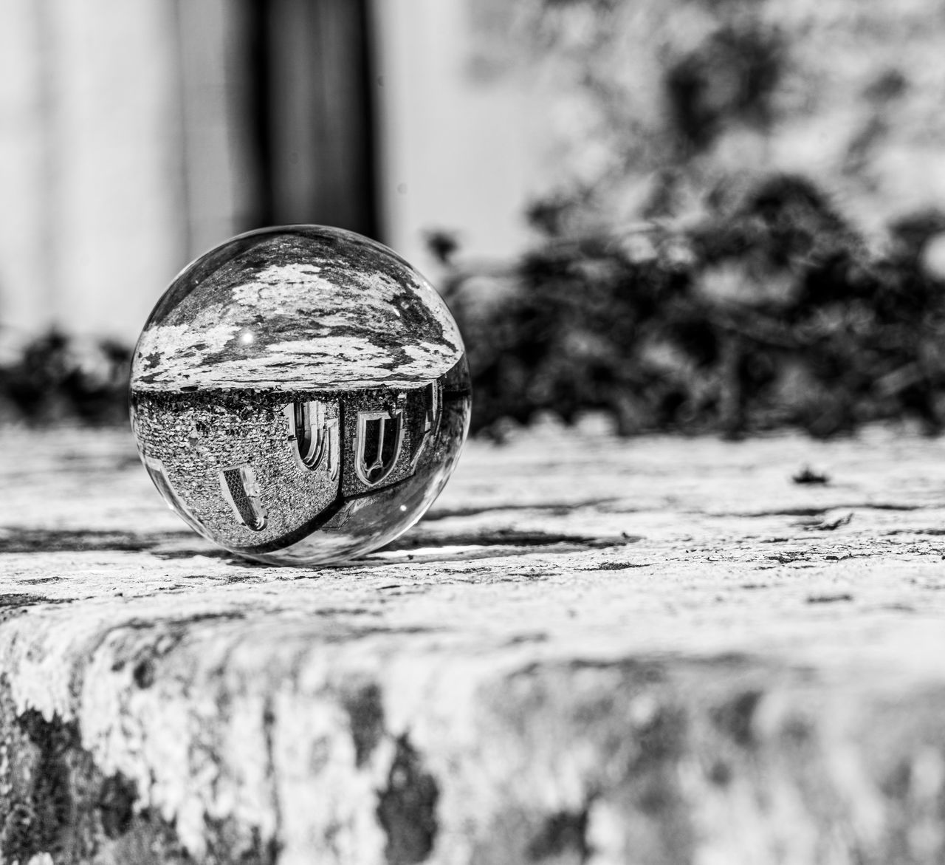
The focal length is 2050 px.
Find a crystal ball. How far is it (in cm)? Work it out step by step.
Position in the image: (300, 395)
Edge pixels: (170, 506), (428, 284)
Size in the image = sqrt((428 - 170)**2 + (506 - 284)**2) = 340 px
Physical size ~ 8.0 cm
Depth = focal length * physical size / size in the image = 2050 * 8.0 / 340 = 48.2 cm
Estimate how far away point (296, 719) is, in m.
0.37
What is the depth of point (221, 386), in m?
0.48
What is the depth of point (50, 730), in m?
0.41
